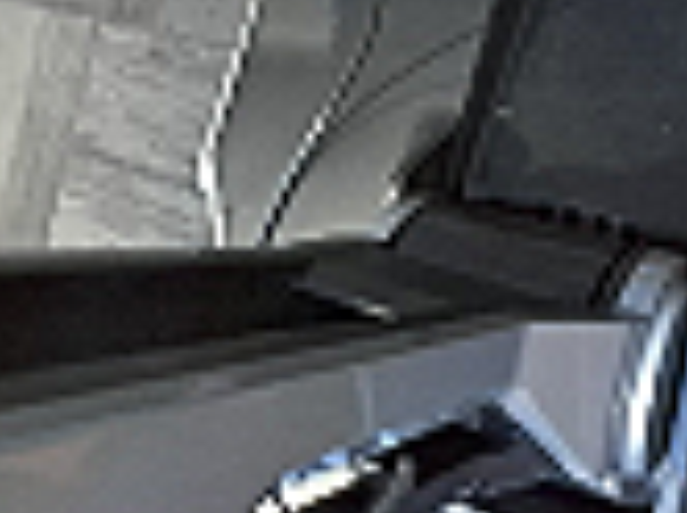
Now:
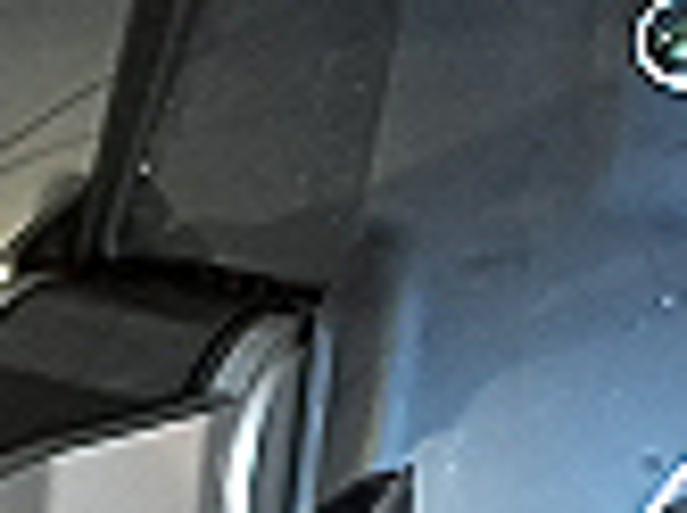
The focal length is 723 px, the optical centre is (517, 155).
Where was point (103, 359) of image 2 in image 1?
[506, 271]
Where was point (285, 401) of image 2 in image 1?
[677, 334]
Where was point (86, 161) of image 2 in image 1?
[459, 101]
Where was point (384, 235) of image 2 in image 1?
out of view
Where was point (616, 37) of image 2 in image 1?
out of view
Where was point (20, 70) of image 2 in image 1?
[402, 19]
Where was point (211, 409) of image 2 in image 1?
[629, 321]
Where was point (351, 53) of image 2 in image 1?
out of view
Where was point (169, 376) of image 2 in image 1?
[574, 292]
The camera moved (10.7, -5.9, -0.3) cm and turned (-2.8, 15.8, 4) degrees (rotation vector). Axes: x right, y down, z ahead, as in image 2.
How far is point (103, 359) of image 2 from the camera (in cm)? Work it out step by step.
Match in image 1: (506, 271)
Lens distortion: small
With the camera's turn undone = (506, 271) rotated by (2.8, -15.8, -4) degrees = (309, 247)
Shift in x = 309 - 103 = 206 px
Pixels from centre = 309 - 517 = -208 px
Depth = (focal length * move right - pixels from centre * move ahead) / shift = (723 * 10.7 - (-208) * (-0.3)) / 206 = (7736.1 - 62.4) / 206 = 7673.7 / 206 = 37.3 cm
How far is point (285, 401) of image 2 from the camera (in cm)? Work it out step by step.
Match in image 1: (677, 334)
Lens distortion: small
With the camera's turn undone = (677, 334) rotated by (2.8, -15.8, -4) degrees = (485, 289)
Shift in x = 485 - 285 = 200 px
Pixels from centre = 485 - 517 = -32 px
Depth = (focal length * move right - pixels from centre * move ahead) / shift = (723 * 10.7 - (-32) * (-0.3)) / 200 = (7736.1 - 9.6) / 200 = 7726.5 / 200 = 38.6 cm
